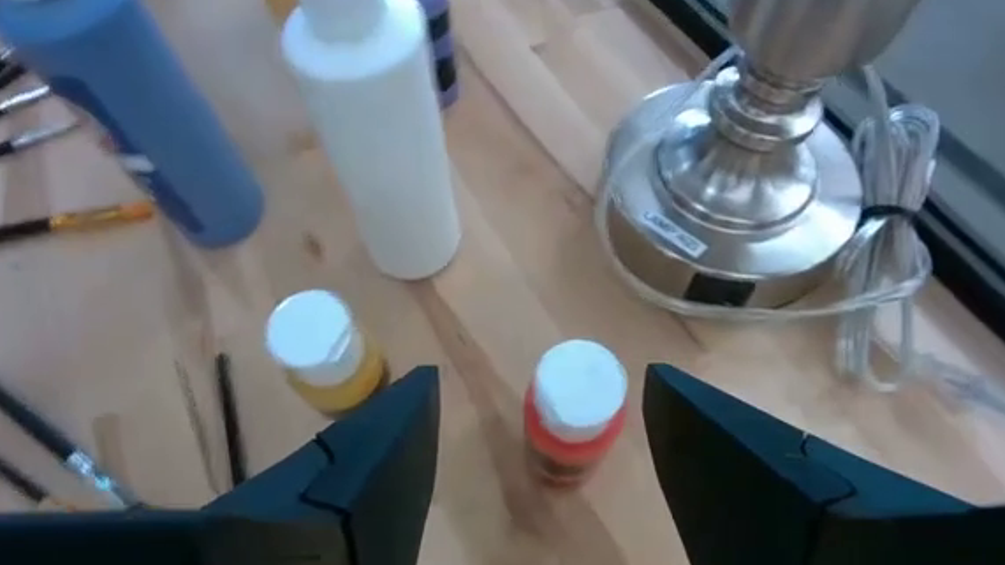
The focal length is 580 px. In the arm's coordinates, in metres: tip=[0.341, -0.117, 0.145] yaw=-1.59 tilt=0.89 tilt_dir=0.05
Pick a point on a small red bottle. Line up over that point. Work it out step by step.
Small red bottle: at (576, 396)
Spot straight below the gripper: (556, 522)
Gap right in the image: about 0.007 m
Gap up in the image: about 0.019 m
Image right, in the arm's axes = (cos(yaw), sin(yaw)) = (cos(-1.59), sin(-1.59)) = (-0.019, -1.000)
Image up, in the arm's axes = (-sin(yaw), cos(yaw)) = (1.000, -0.019)
Move = gap right * image right + gap up * image up = 0.007 * (-0.019, -1.000) + 0.019 * (1.000, -0.019) = (0.019, -0.007) m
New position = tip + move = (0.341, -0.117) + (0.019, -0.007) = (0.360, -0.124) m
Distance to move = sqrt(0.019^2 + (-0.007)^2) = 0.02025 m
Already lined up (within 0.02 m)? 0.02025 >= 0.02, so no
